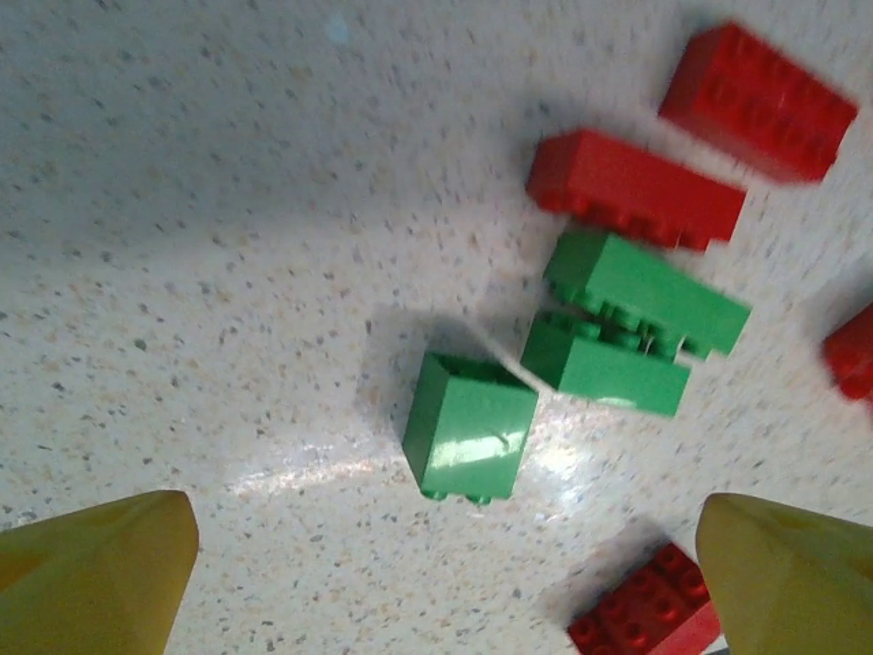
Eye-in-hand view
i need the depth for the green brick at <598, 362> Answer: ~17.3 centimetres
From this photo, how wide is the green lego at <471, 415>? Answer: ~4.1 centimetres
How wide should I open the fingers to get around the green brick at <598, 362>? Answer: ~2.5 centimetres
Whats the length of the green brick at <598, 362> Answer: ~5.5 centimetres
